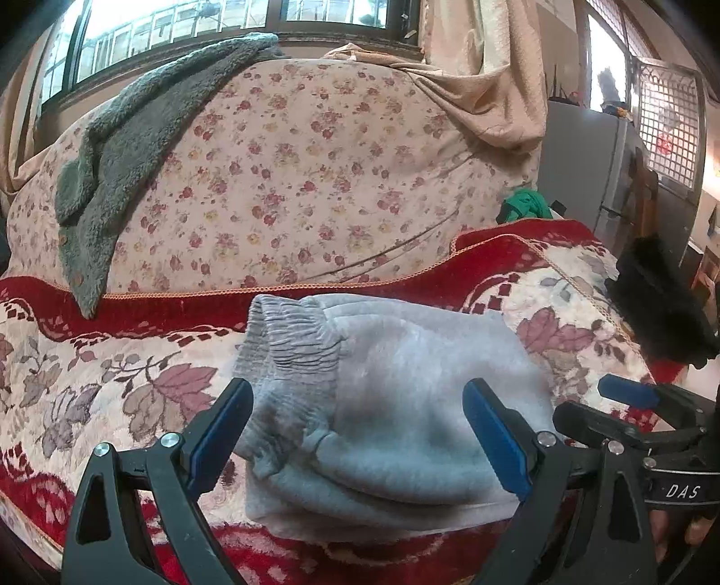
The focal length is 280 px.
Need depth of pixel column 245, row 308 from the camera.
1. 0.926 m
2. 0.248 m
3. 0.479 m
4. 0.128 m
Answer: 3. 0.479 m
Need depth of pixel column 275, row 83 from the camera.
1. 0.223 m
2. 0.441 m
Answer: 2. 0.441 m
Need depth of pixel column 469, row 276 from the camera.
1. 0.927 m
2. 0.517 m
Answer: 2. 0.517 m
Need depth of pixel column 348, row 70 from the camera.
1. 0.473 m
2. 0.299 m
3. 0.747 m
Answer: 1. 0.473 m
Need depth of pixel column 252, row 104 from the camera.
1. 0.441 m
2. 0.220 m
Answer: 1. 0.441 m
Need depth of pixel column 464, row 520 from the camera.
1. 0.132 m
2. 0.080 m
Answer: 1. 0.132 m
